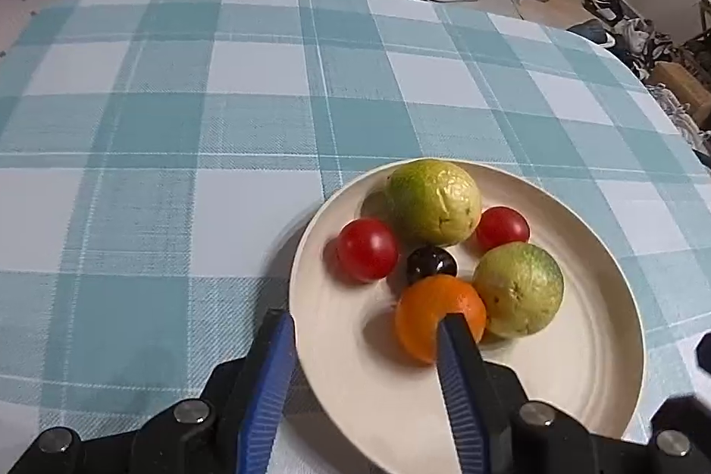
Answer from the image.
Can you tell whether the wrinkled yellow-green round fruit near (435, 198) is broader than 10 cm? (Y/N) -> N.
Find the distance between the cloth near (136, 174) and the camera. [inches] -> Approximately 11.2 in.
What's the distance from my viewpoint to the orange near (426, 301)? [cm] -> The orange near (426, 301) sits about 22.5 cm away.
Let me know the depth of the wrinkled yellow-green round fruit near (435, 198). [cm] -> The wrinkled yellow-green round fruit near (435, 198) sits about 25.9 cm away.
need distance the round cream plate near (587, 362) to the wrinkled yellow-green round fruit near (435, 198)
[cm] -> Roughly 14.4 cm in a straight line.
